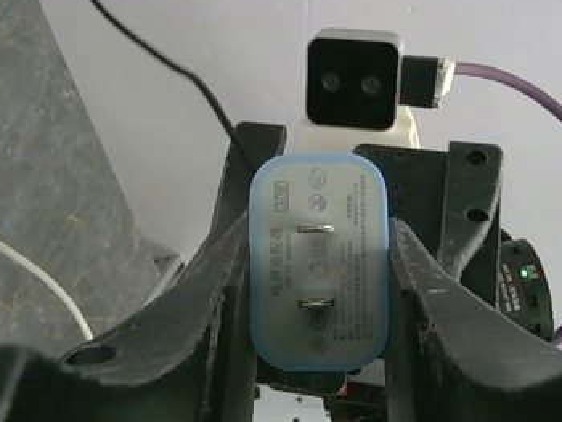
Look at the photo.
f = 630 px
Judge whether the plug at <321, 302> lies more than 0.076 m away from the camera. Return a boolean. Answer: true
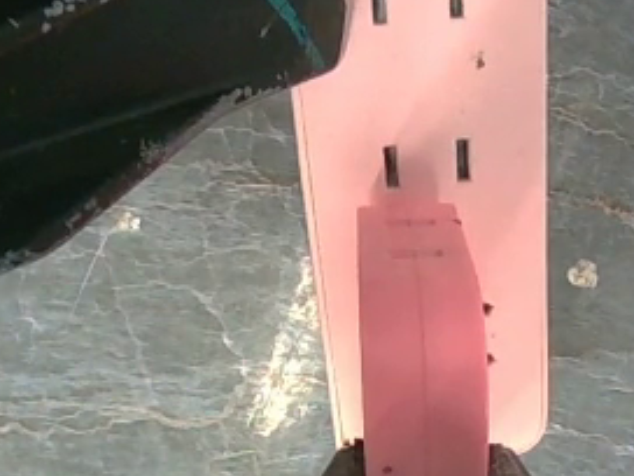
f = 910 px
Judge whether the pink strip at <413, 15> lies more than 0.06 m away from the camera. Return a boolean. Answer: true
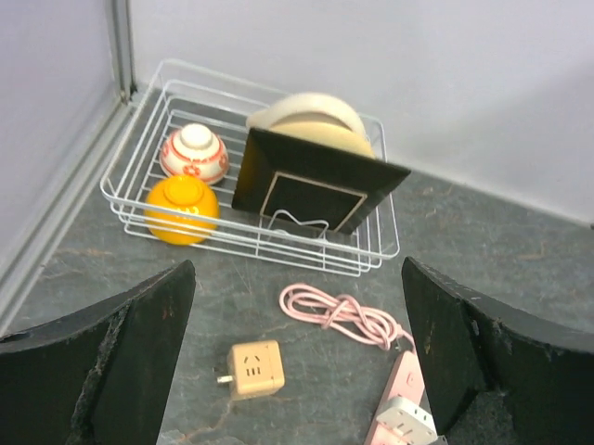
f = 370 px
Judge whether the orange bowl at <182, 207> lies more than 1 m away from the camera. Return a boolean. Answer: false
